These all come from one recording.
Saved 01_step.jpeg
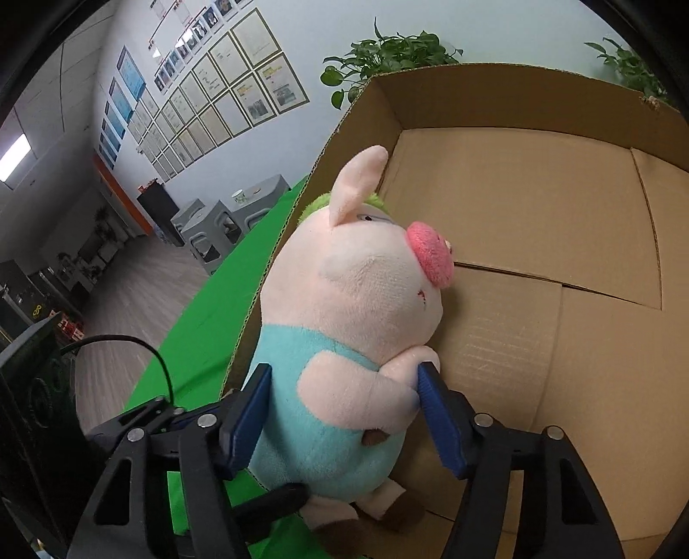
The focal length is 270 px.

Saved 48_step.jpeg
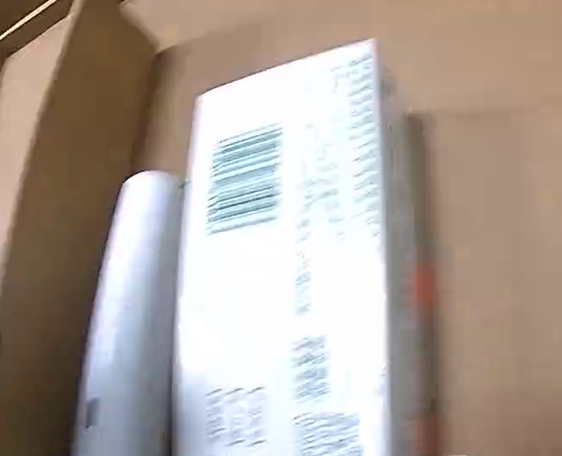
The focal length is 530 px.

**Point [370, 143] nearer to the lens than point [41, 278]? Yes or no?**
Yes.

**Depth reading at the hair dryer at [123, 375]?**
14 centimeters.

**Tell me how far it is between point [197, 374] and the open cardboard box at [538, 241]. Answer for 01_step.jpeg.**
35 centimeters.

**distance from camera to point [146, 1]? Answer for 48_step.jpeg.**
30 centimeters.

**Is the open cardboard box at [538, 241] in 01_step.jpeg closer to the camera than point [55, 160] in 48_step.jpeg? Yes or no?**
Yes.

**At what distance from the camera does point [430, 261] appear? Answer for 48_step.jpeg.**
15 centimeters.

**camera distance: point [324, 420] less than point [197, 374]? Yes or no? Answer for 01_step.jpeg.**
Yes.

